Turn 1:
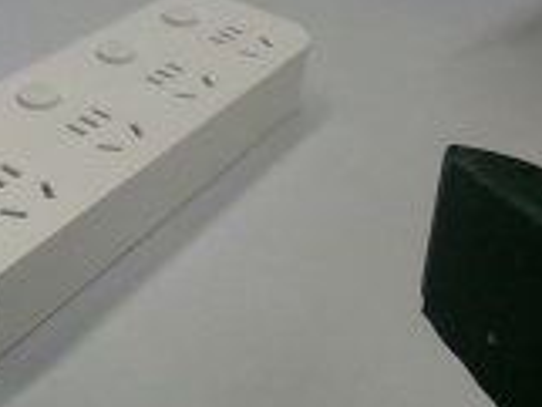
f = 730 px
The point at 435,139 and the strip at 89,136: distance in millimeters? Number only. 162
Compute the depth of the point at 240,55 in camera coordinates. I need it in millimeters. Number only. 292
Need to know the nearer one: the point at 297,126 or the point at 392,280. point at 392,280
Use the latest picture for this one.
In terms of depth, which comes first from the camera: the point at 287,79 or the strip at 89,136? strip at 89,136
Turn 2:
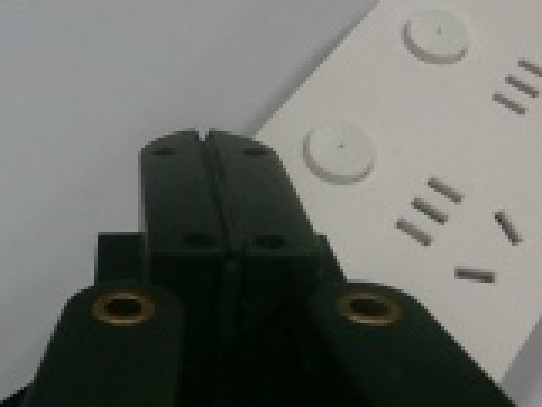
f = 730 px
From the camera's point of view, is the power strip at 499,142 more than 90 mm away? yes
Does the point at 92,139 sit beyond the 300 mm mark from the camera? no
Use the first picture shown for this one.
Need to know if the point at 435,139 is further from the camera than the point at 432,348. yes
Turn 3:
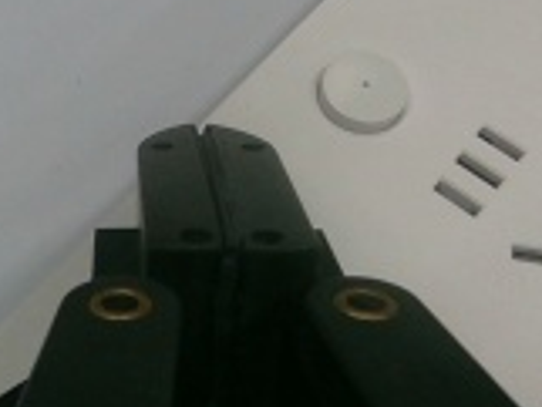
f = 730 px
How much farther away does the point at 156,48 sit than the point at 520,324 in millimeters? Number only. 51
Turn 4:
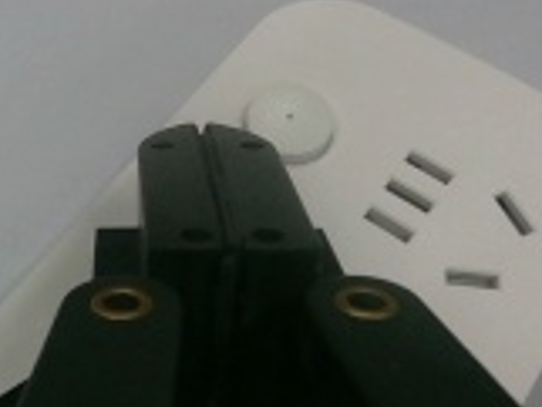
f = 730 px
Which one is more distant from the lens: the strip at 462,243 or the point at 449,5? point at 449,5
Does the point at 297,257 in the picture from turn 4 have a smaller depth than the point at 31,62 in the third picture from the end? yes
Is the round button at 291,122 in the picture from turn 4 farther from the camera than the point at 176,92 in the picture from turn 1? no
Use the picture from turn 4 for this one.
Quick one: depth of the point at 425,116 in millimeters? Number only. 128
